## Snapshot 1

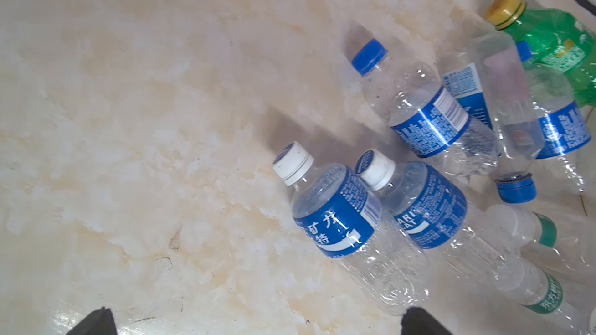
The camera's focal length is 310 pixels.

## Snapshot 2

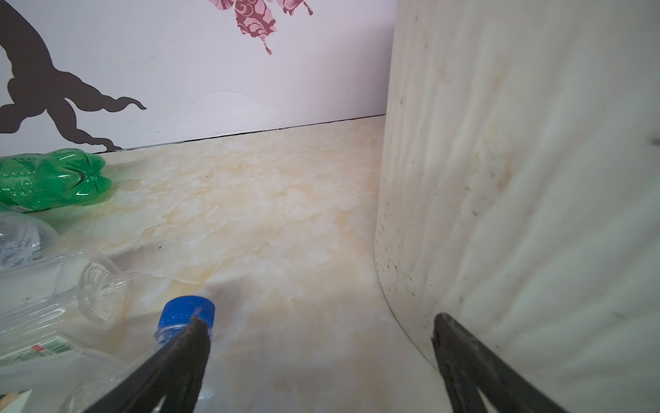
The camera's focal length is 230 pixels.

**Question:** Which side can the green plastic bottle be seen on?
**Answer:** left

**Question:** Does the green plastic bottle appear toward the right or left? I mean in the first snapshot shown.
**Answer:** right

